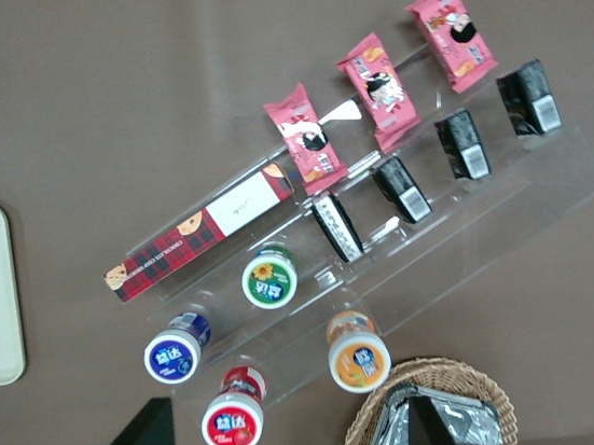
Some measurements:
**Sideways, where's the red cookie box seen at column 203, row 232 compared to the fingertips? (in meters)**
Best guess: 0.123 m to the left.

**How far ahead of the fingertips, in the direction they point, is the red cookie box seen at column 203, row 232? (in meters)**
0.318 m ahead.

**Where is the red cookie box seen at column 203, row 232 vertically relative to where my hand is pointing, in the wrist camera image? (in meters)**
Offset is 0.043 m up.

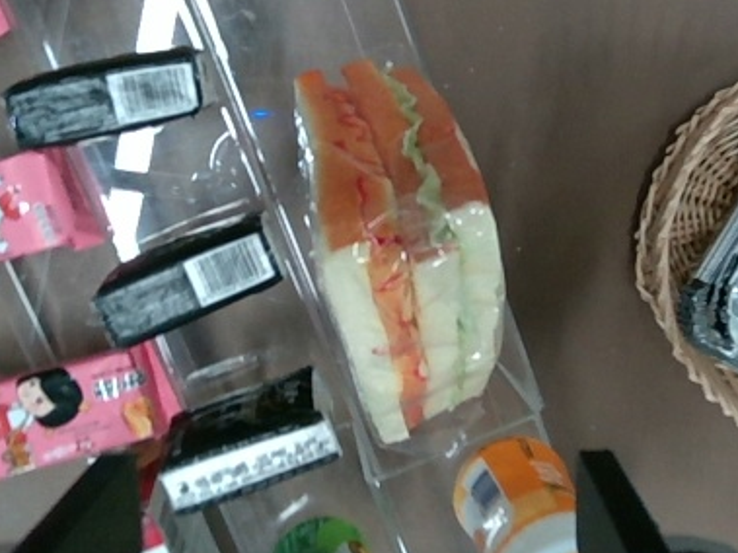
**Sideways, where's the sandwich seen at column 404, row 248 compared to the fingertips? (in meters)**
Best guess: 0.007 m to the right.

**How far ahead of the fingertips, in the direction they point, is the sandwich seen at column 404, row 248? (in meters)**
0.053 m ahead.

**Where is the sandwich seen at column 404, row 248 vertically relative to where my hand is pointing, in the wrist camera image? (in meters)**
Offset is 0.034 m up.

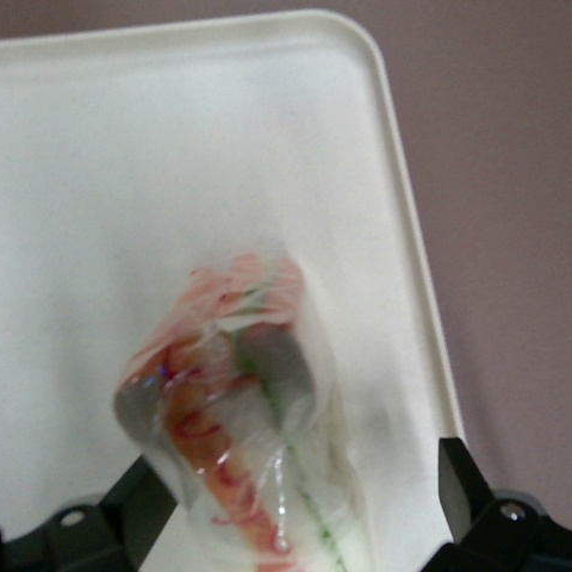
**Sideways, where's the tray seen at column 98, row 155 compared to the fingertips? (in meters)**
Best guess: 0.105 m to the left.

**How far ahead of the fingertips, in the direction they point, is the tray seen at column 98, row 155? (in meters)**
0.073 m ahead.

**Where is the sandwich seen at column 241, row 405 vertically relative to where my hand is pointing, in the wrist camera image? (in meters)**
Offset is 0.024 m up.

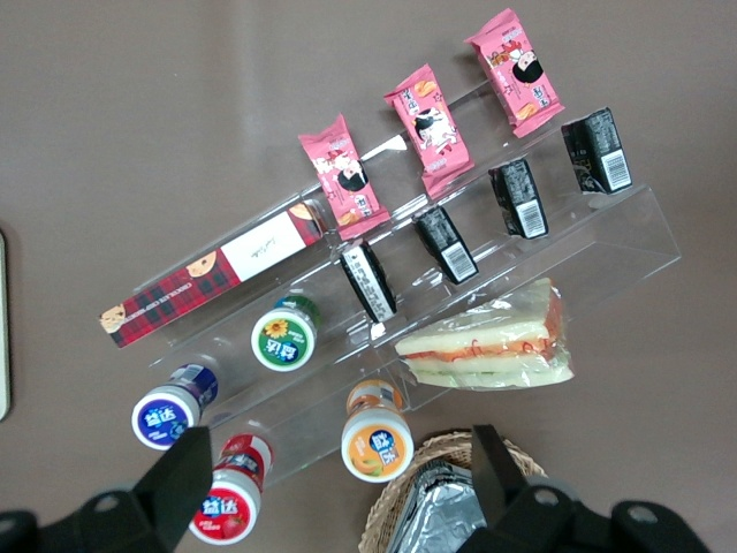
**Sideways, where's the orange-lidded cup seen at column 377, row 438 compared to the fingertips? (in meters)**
Best guess: 0.011 m to the right.

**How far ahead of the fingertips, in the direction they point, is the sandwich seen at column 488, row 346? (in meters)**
0.178 m ahead.

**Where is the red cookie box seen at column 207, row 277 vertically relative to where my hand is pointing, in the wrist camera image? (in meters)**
Offset is 0.017 m up.

